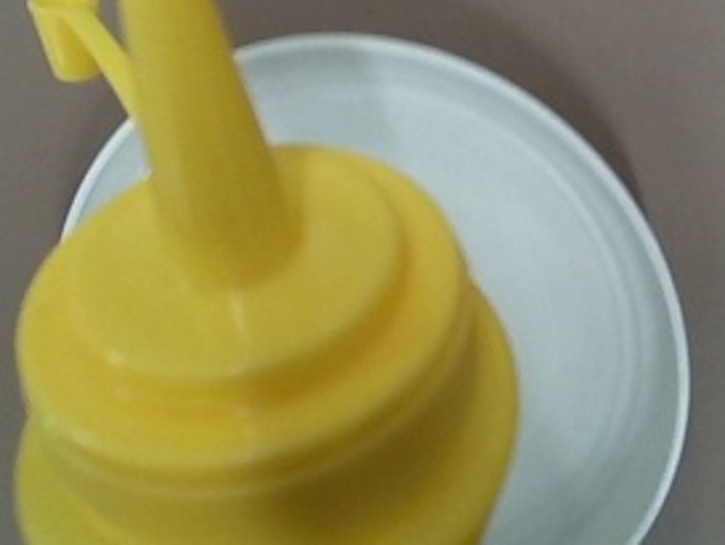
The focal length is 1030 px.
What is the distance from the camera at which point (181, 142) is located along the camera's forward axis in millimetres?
89

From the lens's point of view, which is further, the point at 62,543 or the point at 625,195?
the point at 625,195

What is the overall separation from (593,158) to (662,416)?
0.079m

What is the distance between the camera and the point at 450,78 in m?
0.280

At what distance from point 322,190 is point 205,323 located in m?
0.019

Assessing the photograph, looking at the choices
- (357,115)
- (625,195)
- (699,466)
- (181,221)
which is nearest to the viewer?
(181,221)

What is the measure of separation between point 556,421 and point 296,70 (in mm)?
134

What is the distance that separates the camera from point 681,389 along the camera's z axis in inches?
11.25

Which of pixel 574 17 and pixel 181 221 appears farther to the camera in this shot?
pixel 574 17

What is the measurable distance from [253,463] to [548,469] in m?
0.258

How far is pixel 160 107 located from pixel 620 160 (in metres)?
0.228

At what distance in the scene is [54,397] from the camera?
90mm

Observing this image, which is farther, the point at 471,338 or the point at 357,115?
the point at 357,115

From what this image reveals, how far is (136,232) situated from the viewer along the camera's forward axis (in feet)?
0.317

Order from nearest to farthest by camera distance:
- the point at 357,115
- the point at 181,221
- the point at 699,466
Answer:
the point at 181,221, the point at 357,115, the point at 699,466

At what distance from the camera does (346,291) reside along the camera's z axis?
0.298ft

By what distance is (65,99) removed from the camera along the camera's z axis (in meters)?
0.345

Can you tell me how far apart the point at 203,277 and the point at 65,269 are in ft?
0.048

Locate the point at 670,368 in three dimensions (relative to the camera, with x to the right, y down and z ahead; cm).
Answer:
(8.7, 2.7, 29.0)

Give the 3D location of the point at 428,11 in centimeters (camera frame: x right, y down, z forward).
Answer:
(2.0, -7.7, 29.8)

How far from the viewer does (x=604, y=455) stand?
1.042 ft

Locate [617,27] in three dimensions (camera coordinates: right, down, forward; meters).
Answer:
(0.073, -0.070, 0.284)

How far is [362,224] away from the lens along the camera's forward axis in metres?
0.096
